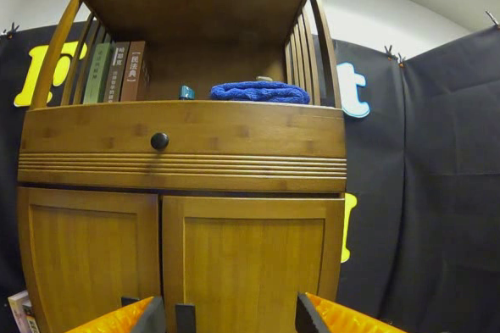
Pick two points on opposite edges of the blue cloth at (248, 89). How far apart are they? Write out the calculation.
True size ≈ 18.4 cm
Opposite edges: (211, 88), (308, 93)
Size in pixels = √((308 − 211)² + (93 − 88)²) = 97 px
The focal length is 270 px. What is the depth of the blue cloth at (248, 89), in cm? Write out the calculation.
Distance = focal length × true size / size in pixels = 270 × 18.4 / 97 = 51.2 cm
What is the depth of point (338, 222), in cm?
37.8
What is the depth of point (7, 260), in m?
0.686
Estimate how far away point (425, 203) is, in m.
0.938
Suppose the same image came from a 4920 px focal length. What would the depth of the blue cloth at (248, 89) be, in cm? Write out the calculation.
Distance = focal length × true size / size in pixels = 4920 × 18.4 / 97 = 933.3 cm
